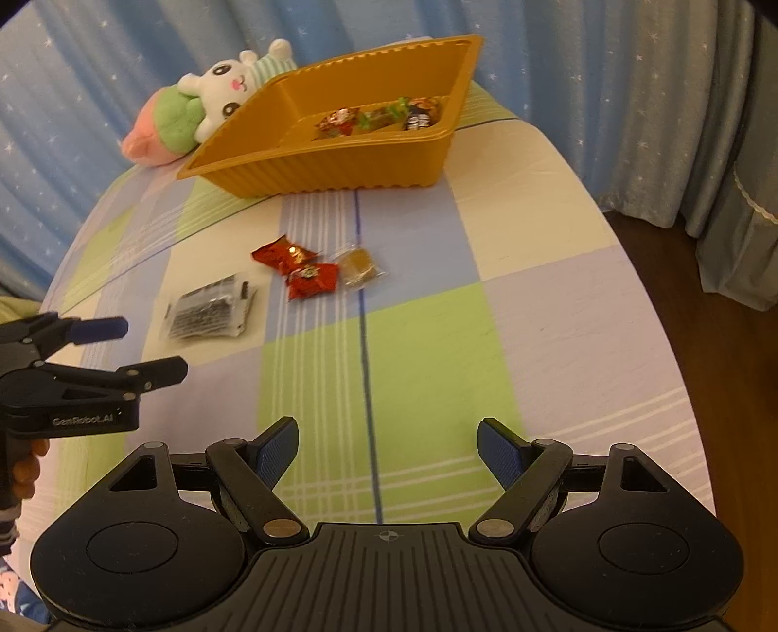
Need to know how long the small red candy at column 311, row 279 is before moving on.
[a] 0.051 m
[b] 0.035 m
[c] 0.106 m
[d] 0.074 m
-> [b] 0.035 m
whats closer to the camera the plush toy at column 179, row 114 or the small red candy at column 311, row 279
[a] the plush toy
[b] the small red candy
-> [b] the small red candy
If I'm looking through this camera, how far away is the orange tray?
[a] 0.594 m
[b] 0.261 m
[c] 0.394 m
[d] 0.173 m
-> [b] 0.261 m
